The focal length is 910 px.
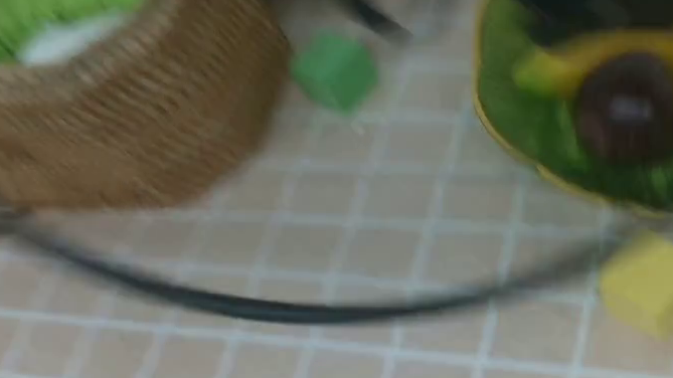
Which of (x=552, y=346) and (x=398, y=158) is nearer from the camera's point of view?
(x=552, y=346)

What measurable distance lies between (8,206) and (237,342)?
8.71 inches

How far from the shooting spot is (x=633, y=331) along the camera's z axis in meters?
0.423

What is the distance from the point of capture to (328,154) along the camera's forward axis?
0.568 meters

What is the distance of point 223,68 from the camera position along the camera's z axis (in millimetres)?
546

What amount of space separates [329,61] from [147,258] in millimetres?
163

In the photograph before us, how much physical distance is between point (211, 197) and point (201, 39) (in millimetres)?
104

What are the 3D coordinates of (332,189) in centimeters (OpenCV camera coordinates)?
(-0.2, 0.0, 55.0)

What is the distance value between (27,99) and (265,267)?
0.152 m

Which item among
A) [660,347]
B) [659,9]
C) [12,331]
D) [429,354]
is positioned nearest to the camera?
[659,9]

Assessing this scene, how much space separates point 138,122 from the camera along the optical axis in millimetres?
519

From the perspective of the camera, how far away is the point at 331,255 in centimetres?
52.0

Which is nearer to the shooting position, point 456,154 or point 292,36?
point 456,154

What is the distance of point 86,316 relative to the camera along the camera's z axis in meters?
0.563

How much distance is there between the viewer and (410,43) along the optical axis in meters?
0.599

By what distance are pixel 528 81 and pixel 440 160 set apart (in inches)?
2.66

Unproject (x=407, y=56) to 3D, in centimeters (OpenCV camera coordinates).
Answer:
(4.6, -8.5, 59.3)

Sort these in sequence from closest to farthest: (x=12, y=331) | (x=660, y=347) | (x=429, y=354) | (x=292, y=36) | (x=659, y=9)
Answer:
(x=659, y=9), (x=660, y=347), (x=429, y=354), (x=12, y=331), (x=292, y=36)

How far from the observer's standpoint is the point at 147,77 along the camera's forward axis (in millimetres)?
504

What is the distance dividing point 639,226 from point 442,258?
0.106m

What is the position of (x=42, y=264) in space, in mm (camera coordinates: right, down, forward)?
(-184, 49, 603)

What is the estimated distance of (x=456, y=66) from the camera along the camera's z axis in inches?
22.54

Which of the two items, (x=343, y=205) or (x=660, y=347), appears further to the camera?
(x=343, y=205)
